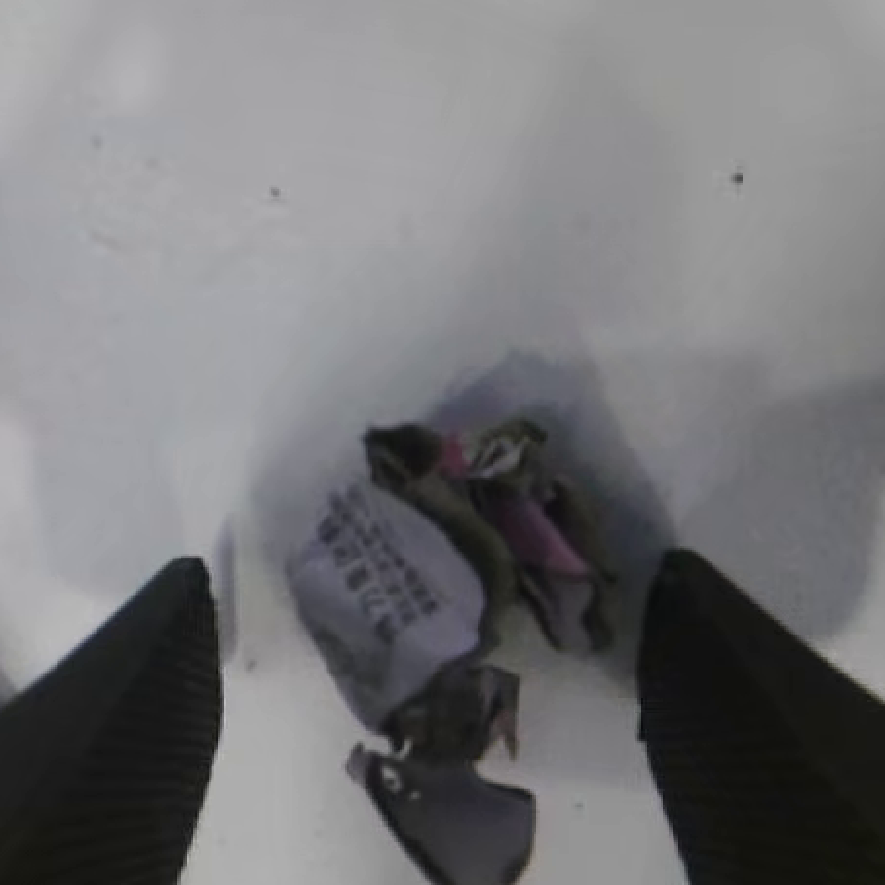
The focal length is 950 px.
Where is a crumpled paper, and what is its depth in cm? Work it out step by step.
Location: (433, 595)
Endpoints: (402, 425), (531, 832)
Size in the image = √((531 - 402)² + (832 - 425)²) = 427 px
True size ≈ 4.5 cm
Depth = focal length · true size / size in the image = 950 · 4.5 / 427 = 10.0 cm
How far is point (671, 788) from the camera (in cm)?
10.9
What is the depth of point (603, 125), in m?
0.109
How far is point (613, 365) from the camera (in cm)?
11.5
